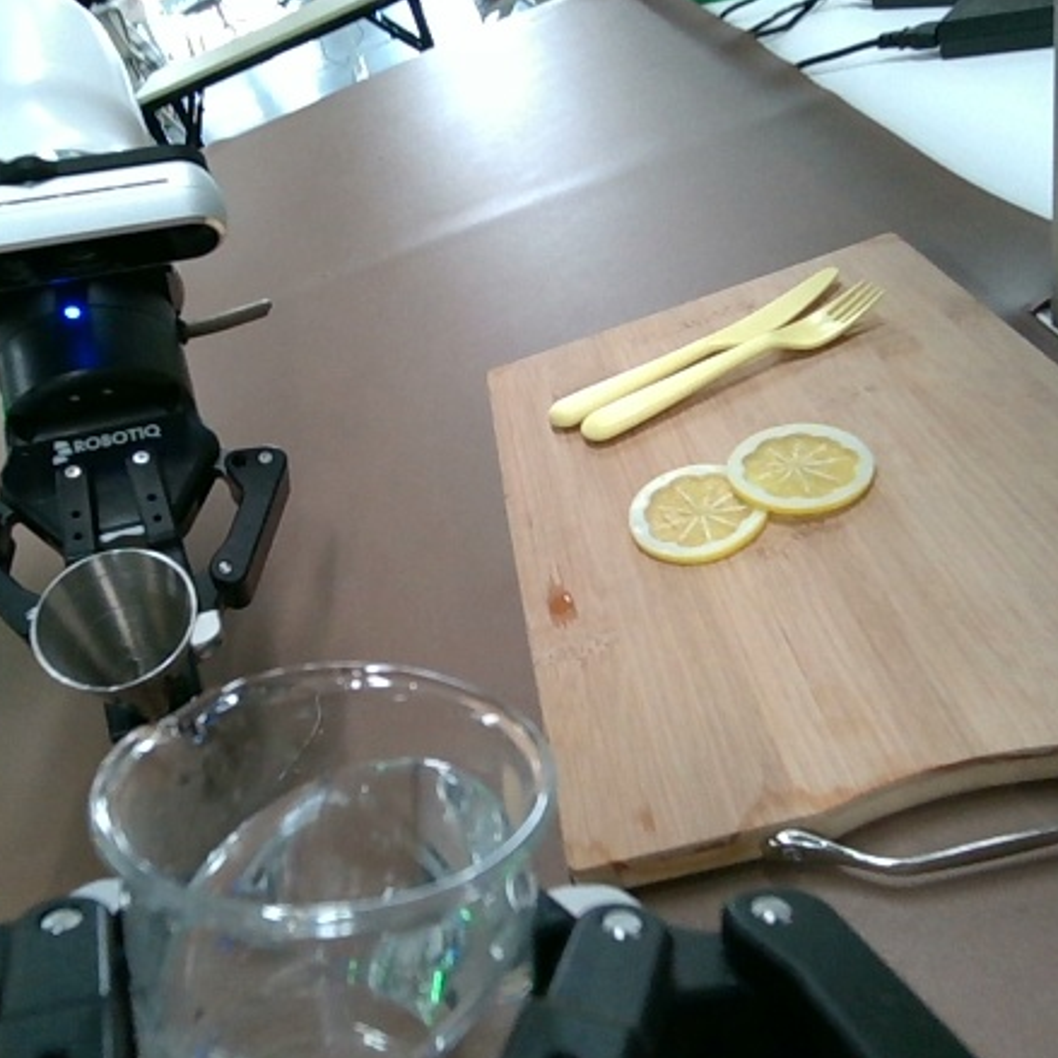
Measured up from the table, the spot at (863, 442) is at 0.7 inches.
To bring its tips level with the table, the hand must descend 5.9 inches.
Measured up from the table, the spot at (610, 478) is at 0.7 inches.
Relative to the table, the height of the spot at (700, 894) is 0.0 inches.
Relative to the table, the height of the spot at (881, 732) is 0.7 inches.
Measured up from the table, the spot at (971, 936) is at 0.0 inches.
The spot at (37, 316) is 7.7 inches above the table.
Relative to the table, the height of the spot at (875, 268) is 0.7 inches.
